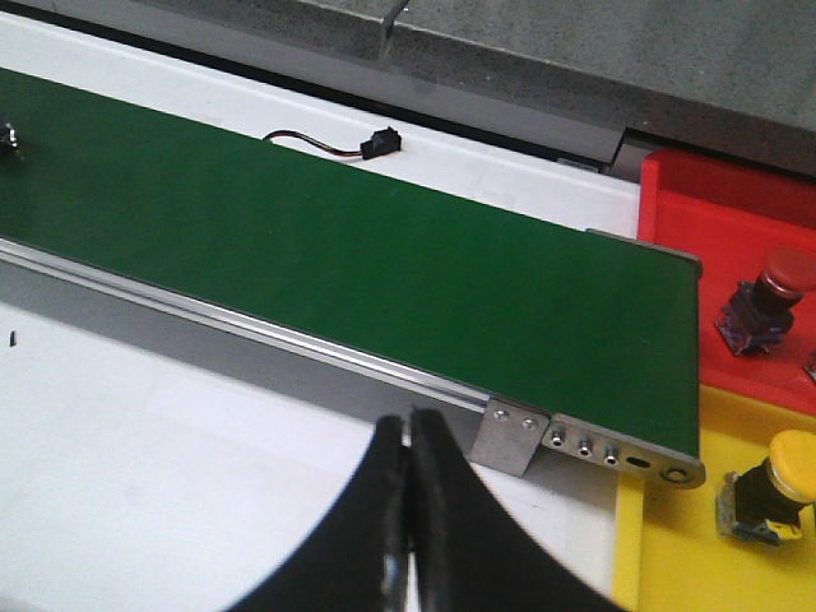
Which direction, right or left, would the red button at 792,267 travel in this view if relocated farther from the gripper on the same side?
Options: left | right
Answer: right
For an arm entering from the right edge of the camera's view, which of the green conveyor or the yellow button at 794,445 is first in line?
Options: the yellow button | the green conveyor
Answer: the yellow button
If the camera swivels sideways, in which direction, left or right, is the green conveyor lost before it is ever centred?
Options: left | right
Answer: left
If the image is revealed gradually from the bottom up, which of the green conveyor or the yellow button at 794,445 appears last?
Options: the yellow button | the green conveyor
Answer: the green conveyor
